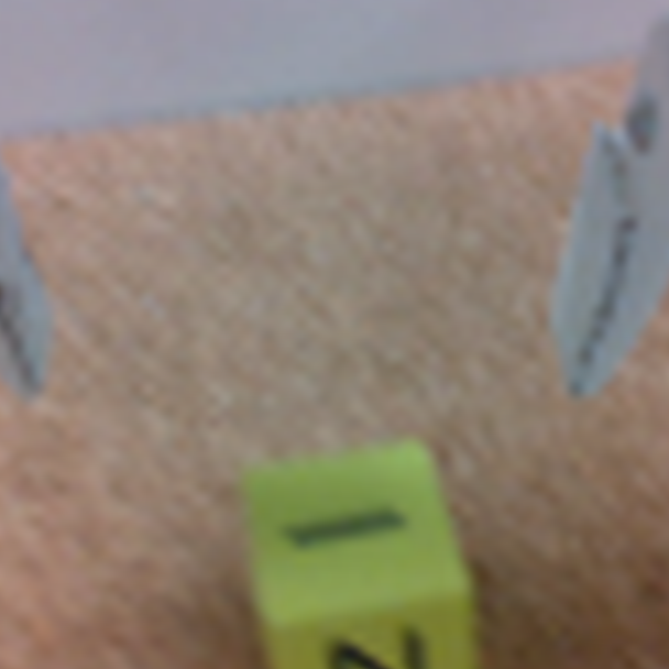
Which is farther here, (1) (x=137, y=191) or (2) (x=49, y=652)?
(1) (x=137, y=191)

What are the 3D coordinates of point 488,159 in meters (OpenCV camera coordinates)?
(0.044, -0.050, 0.331)

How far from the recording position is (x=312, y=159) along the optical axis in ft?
1.105

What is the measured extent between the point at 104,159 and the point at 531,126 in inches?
4.99

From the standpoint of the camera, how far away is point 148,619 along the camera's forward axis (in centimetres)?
23.0

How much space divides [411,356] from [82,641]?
10.0 cm

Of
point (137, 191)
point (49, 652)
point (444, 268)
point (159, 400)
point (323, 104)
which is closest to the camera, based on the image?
point (49, 652)

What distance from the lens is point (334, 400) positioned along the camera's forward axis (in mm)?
268

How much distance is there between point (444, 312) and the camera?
28.7 cm

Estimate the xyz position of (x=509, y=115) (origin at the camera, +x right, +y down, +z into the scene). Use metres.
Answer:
(0.052, -0.066, 0.345)

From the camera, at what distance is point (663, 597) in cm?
22.5

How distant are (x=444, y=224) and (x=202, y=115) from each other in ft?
0.299

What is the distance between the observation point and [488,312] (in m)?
0.286

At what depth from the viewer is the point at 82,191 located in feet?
1.091

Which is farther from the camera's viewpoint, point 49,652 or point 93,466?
point 93,466

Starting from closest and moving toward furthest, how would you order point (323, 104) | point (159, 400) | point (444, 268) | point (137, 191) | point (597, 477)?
point (597, 477)
point (159, 400)
point (444, 268)
point (137, 191)
point (323, 104)

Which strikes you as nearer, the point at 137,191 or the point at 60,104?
the point at 137,191

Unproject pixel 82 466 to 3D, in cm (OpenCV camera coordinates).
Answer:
(-5.6, 3.0, 25.9)

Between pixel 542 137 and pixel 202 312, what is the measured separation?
0.116 metres

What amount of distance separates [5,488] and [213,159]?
126 mm

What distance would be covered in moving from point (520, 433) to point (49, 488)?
10.5 cm

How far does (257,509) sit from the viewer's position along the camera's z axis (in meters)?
0.201

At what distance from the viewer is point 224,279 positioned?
30.2 centimetres
